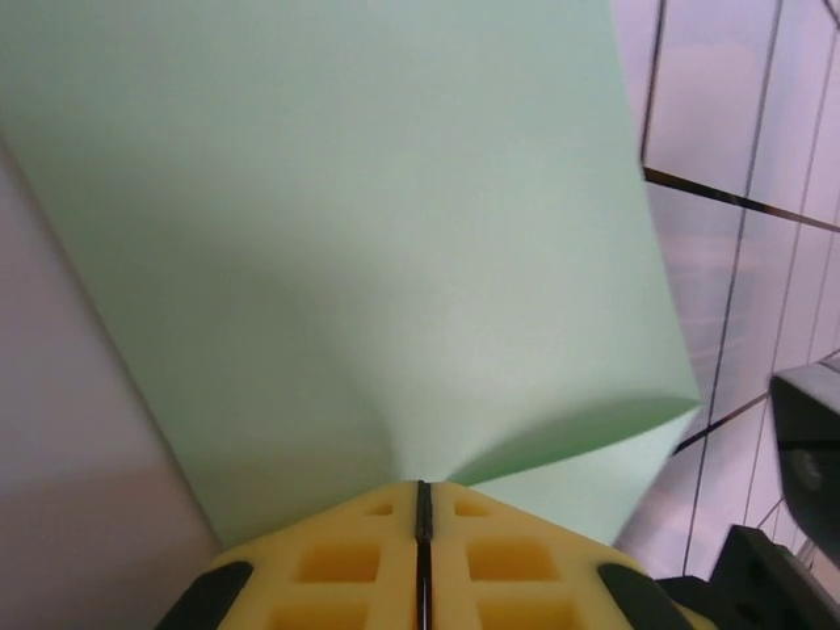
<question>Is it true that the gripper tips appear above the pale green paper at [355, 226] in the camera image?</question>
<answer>Nope</answer>
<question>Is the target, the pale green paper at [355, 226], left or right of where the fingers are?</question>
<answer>Left</answer>
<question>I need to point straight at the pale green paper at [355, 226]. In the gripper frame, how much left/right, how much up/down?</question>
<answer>Left by 1.2 cm / up by 4.7 cm</answer>
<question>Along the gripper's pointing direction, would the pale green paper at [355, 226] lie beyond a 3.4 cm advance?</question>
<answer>Nope</answer>
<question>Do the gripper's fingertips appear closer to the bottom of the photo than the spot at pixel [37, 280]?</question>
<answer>Yep</answer>
